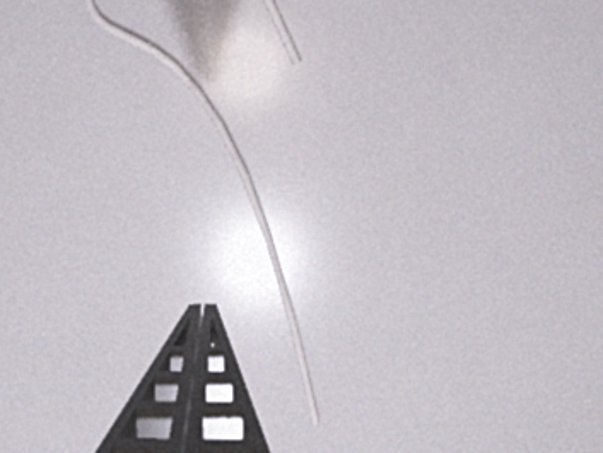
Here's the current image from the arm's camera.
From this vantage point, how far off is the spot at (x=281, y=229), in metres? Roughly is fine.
0.28m

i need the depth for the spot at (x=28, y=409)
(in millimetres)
298mm

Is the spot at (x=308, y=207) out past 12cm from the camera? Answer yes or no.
yes

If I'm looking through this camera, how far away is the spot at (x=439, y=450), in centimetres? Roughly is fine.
33cm

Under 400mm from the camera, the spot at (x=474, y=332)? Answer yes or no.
yes

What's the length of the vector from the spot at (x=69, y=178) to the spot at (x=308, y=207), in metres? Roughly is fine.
0.12m

